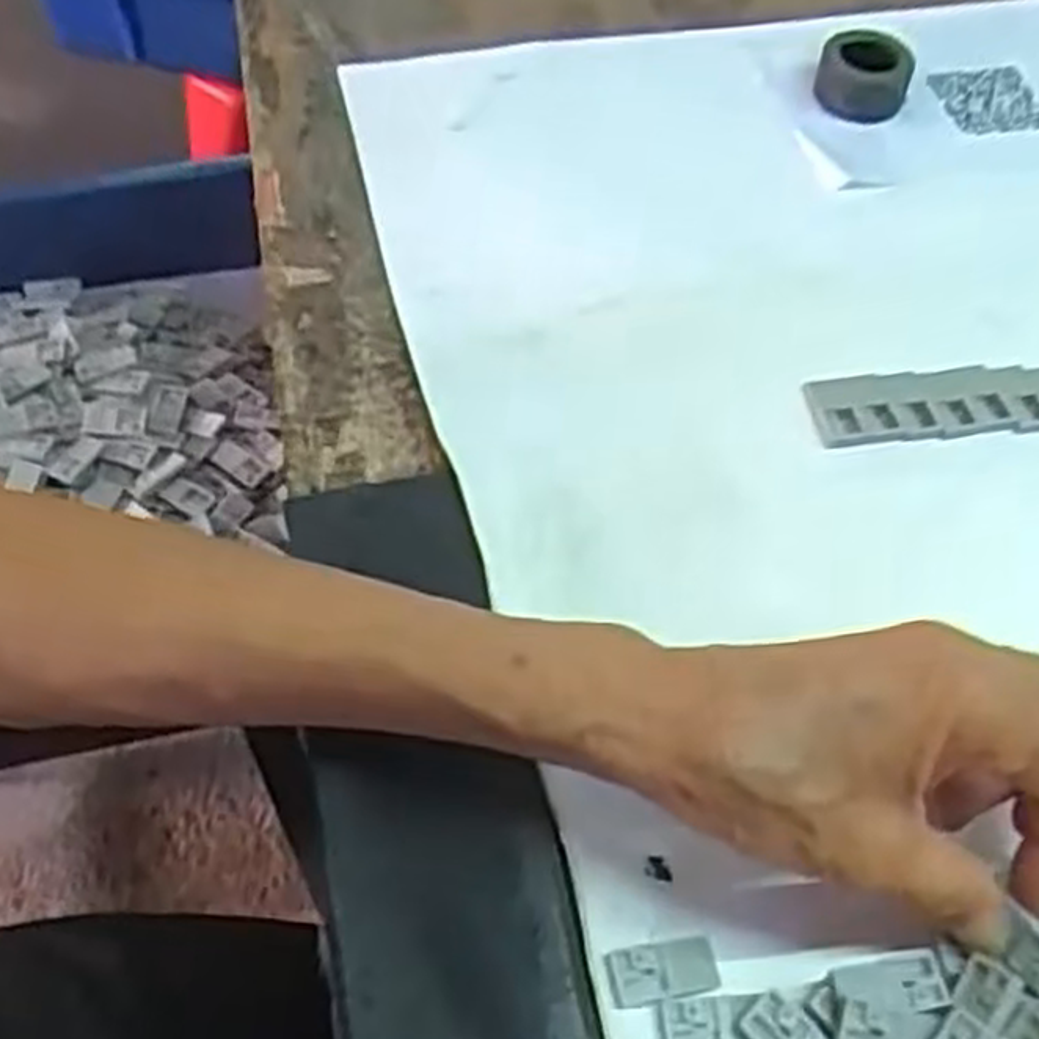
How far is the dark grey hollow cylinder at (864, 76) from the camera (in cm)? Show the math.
Endpoints: (815, 73), (914, 73)
True size: about 4.1 cm
Apparent size = 914 - 815 = 99 px
Focal length: about 1180 px
Depth = focal length * true size / apparent size = 1180 * 4.1 / 99 = 48.9 cm
